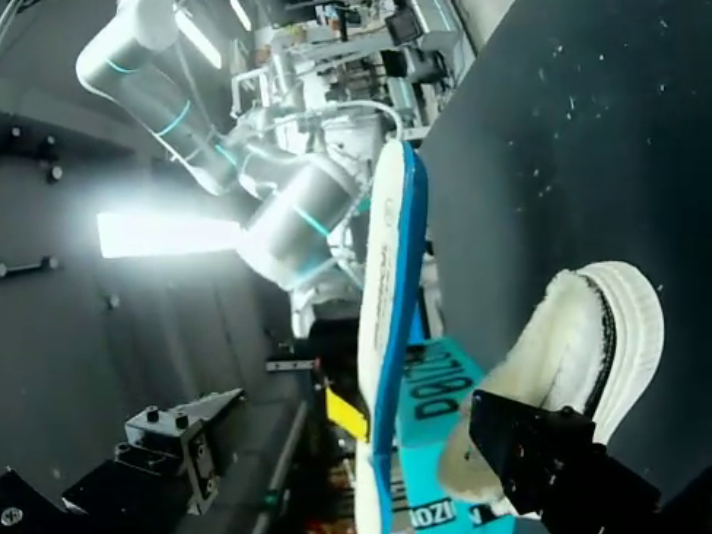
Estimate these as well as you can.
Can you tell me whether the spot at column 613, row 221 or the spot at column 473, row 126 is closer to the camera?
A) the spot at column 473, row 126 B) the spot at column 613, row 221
B
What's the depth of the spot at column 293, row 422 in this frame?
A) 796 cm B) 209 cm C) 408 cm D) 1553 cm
C
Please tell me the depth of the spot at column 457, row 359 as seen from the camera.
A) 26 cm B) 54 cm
B
